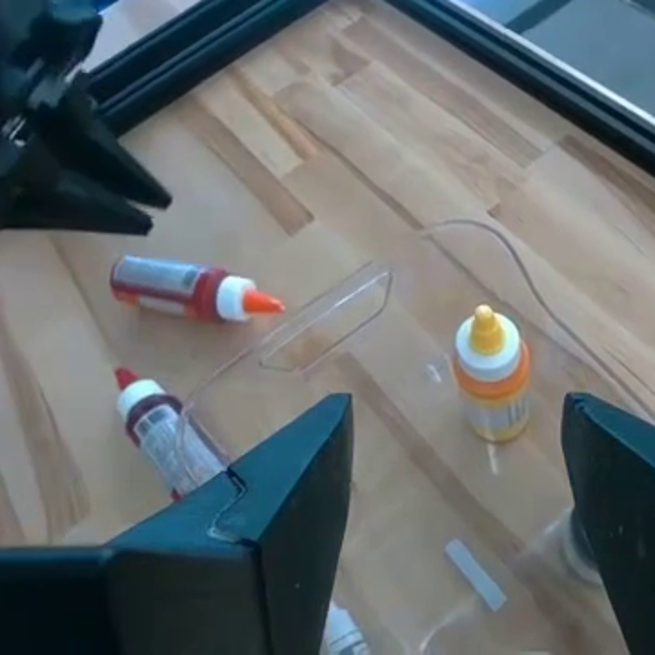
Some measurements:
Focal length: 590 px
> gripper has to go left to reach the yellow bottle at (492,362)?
no
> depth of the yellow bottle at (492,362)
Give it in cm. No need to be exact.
25
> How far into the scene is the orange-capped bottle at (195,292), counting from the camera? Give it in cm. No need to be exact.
37
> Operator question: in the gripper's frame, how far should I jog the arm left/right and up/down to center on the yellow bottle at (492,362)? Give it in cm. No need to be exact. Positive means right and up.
2, -4
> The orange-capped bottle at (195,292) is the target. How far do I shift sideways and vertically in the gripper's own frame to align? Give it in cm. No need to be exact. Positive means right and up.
-15, -5
